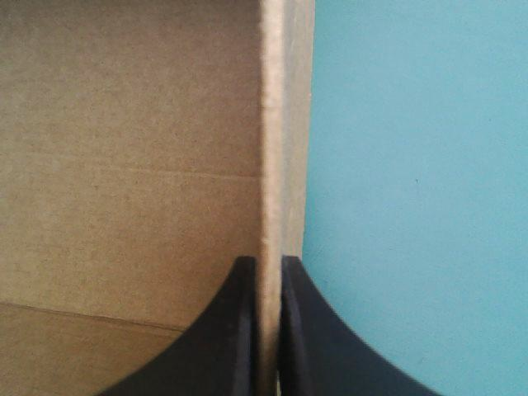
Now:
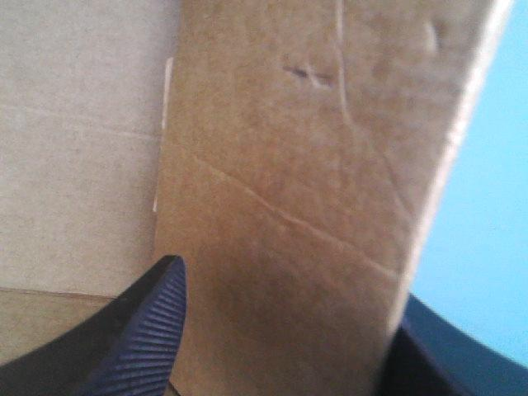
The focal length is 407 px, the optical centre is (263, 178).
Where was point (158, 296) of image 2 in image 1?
on the gripper
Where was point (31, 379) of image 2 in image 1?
on the gripper
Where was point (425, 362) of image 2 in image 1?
on the gripper
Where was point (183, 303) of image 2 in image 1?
on the gripper
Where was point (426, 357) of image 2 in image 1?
on the gripper
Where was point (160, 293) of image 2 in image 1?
on the gripper
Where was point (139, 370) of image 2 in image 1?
on the gripper
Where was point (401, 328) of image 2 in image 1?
on the gripper
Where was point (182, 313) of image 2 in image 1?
on the gripper
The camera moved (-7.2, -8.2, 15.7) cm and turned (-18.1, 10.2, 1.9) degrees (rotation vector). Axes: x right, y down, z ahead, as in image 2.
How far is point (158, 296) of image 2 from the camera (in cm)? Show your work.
In image 1: it moves with the camera, so can't triangulate
Depth by eye ≈ 9.5 cm
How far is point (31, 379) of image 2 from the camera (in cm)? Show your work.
In image 1: it moves with the camera, so can't triangulate
Depth by eye ≈ 6.2 cm
